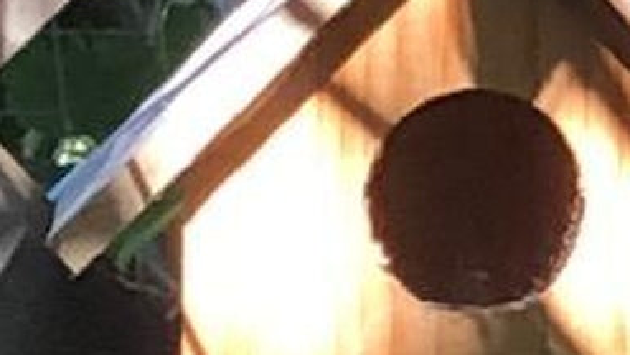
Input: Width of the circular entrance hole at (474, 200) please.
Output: Roughly 4.1 centimetres.
